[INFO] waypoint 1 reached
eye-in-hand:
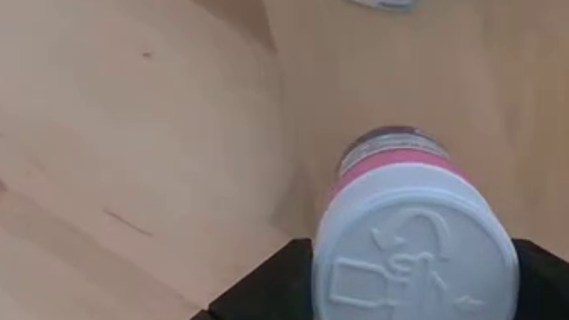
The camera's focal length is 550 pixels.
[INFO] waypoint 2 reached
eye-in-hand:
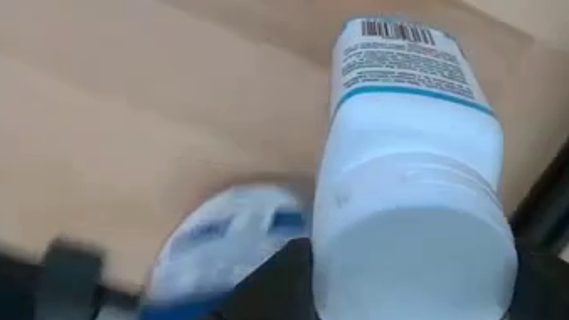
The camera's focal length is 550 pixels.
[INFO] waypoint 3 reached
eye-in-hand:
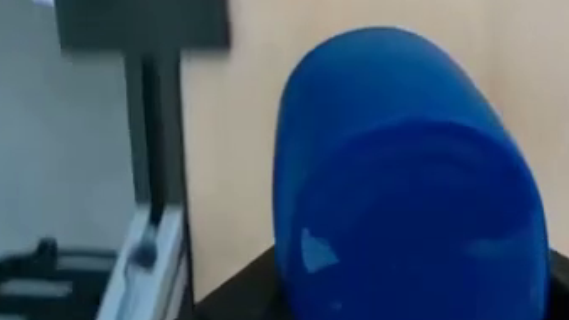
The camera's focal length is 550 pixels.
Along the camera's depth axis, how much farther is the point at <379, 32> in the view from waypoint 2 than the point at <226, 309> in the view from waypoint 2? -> 5.9 centimetres.
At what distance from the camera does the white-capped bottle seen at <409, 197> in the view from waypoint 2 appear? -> 8.9 centimetres.
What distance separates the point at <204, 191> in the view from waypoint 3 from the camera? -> 20.0 centimetres.
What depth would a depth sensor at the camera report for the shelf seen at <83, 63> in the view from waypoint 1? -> 25.2 centimetres.
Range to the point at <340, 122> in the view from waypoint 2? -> 10.8 centimetres.
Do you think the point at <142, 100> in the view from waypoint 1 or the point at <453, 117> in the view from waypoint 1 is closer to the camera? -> The point at <453, 117> in the view from waypoint 1.
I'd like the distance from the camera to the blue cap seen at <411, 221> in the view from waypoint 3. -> 7.4 centimetres.
